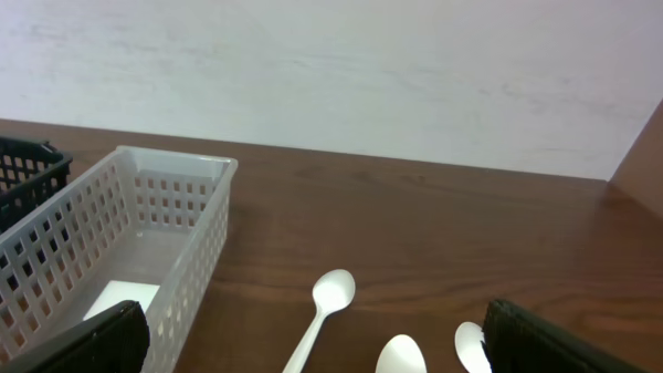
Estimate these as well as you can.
**Question:** Left or right: where is the spoon at column 323, row 315 relative to the jaws?
**Answer:** right

**Question:** What's the straight-line gap from fingertip to the white basket at column 92, row 237, in cm?
**Answer:** 31.9

**Question:** Guess how far the spoon at column 323, row 315 is from the lens. (Unit: cm)
**Answer:** 31.0

